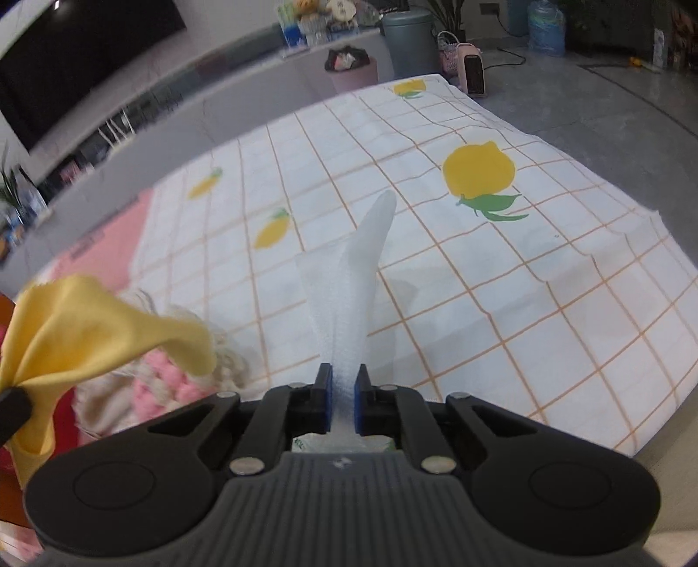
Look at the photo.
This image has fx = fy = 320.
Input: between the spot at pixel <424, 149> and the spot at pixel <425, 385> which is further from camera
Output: The spot at pixel <424, 149>
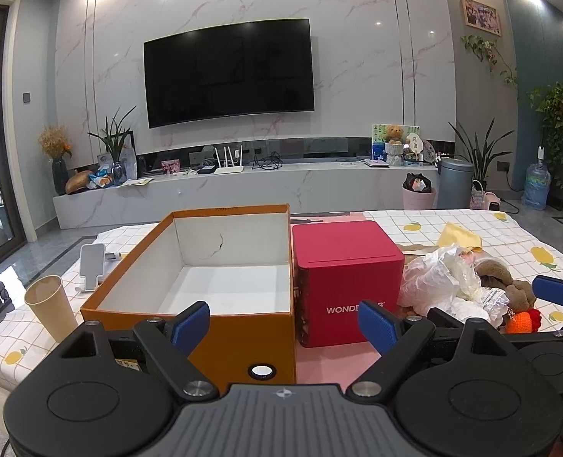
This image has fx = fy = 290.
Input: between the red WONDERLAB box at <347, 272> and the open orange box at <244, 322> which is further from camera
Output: The red WONDERLAB box
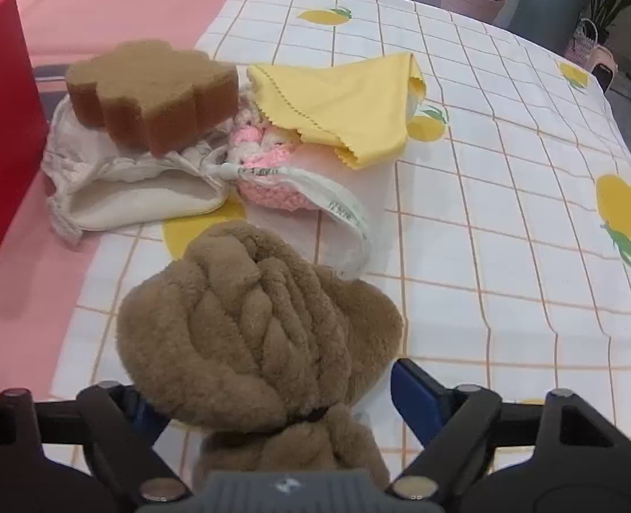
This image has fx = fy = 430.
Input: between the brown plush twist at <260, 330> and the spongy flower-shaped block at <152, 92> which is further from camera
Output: The spongy flower-shaped block
